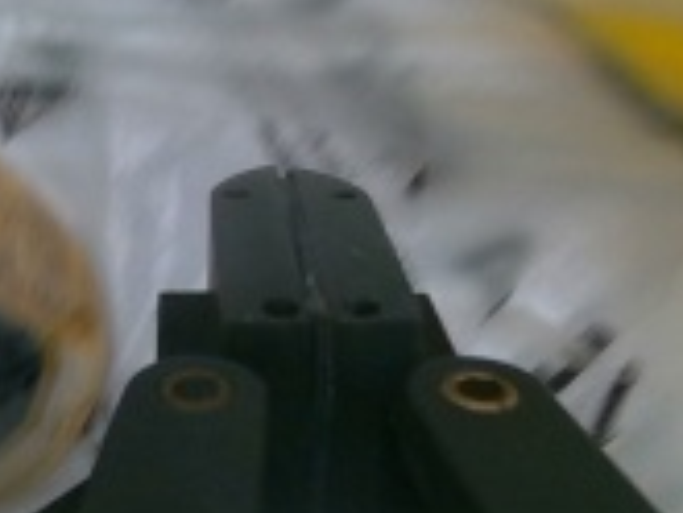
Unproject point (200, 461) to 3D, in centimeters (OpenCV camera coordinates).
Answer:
(-1.0, 1.4, 6.3)

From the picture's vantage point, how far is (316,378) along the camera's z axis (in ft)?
0.265

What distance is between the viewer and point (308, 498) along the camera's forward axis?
82 mm

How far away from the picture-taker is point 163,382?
71 mm

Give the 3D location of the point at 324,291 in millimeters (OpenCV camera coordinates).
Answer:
(-2, 3, 86)

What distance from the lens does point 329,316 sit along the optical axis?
8.1 centimetres

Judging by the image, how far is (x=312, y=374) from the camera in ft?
0.266

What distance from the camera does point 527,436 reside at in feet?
0.226

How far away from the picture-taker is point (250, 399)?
70 millimetres

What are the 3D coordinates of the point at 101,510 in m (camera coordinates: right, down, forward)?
(-0.016, 0.016, 0.058)

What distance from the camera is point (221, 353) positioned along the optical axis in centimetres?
8.2

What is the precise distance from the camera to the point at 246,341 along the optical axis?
0.081m
